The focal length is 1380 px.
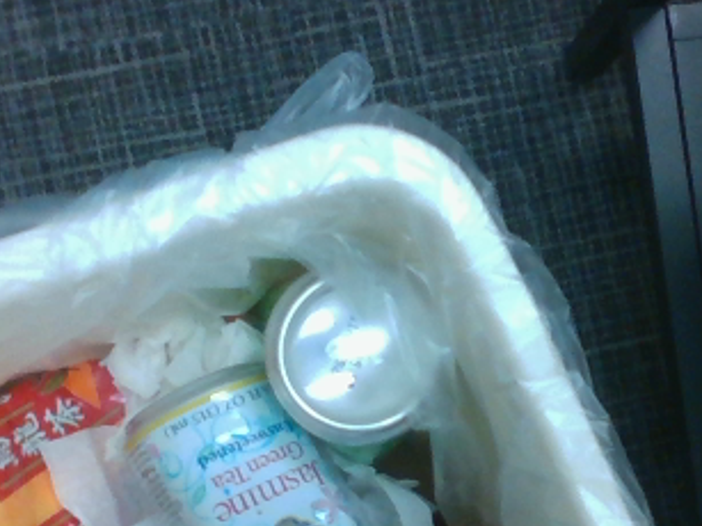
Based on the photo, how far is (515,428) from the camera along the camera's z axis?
373mm

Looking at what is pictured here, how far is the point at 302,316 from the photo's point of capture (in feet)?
1.306

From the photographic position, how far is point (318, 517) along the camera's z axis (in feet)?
1.363

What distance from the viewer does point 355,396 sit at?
0.398 m

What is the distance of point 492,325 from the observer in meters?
0.359

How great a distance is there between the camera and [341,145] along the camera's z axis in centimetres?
35.3

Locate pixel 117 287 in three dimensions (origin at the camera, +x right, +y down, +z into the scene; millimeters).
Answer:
(-61, 6, 366)

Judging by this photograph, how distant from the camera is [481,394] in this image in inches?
15.14

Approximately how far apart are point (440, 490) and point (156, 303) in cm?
10.8

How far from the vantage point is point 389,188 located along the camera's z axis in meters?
0.356

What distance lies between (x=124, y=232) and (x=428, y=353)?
0.098 m

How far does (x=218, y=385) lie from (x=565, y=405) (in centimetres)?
11.7

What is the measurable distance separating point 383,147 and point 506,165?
243 millimetres

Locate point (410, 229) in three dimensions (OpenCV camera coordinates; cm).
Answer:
(1.6, -0.9, 37.0)

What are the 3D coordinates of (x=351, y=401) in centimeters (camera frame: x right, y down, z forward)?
(0.0, 4.0, 39.8)

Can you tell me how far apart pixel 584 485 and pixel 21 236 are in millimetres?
155

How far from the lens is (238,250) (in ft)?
1.224
